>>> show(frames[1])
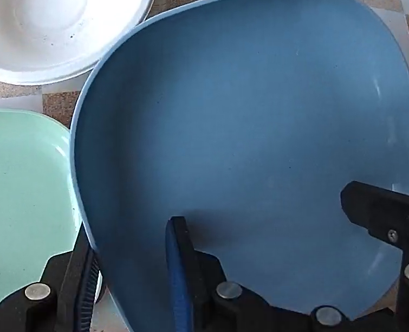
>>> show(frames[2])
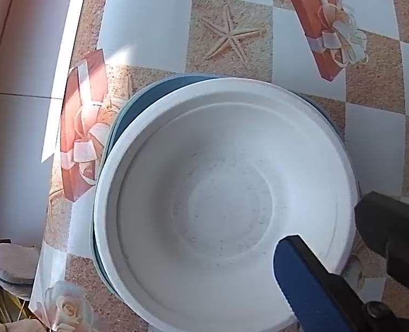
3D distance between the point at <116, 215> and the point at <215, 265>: 8.1 centimetres
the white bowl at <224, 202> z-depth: 23.1 centimetres
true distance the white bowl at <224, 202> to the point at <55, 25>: 80.6 centimetres
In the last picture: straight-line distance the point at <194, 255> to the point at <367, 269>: 15.5 centimetres
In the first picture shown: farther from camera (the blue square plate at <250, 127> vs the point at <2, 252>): the point at <2, 252>
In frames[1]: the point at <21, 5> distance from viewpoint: 17.7 centimetres
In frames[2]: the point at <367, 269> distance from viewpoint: 25.3 centimetres
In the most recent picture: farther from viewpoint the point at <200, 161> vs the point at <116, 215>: the point at <200, 161>
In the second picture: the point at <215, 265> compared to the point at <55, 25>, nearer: the point at <215, 265>
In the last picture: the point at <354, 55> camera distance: 25.8 centimetres
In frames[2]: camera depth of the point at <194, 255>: 22.4 centimetres
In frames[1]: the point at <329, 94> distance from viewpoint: 13.7 centimetres
